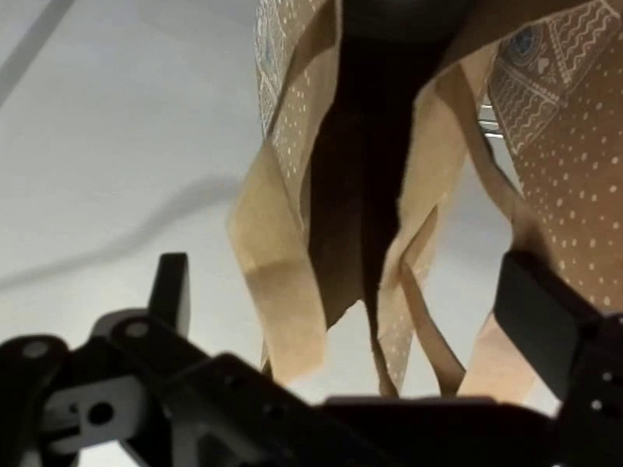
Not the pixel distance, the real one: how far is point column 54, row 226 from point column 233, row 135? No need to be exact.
27 cm

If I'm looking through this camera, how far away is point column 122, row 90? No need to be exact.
75 cm

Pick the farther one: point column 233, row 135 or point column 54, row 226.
point column 233, row 135

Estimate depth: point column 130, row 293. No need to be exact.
57 cm

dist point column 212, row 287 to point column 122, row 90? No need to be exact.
33 cm

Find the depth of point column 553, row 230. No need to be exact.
36 cm

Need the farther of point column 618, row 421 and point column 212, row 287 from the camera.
point column 212, row 287

